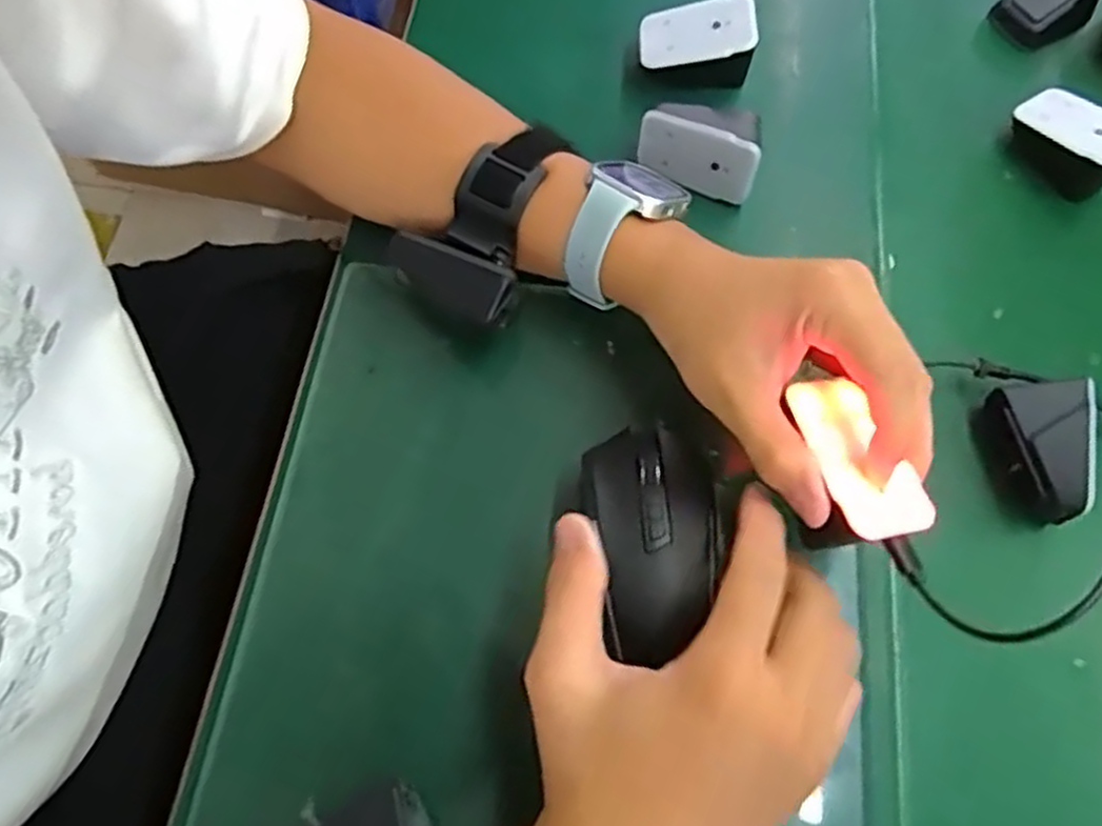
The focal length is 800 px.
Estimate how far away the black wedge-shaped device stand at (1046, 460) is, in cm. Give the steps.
Edge pixels: (1048, 380), (1049, 523)
Actual size ≈ 7.0 cm
Apparent size = sqrt((1049 - 1048)^2 + (523 - 380)^2) = 143 px
Distance from the camera = focal length * actual size / apparent size = 800 * 7.0 / 143 = 39.2 cm
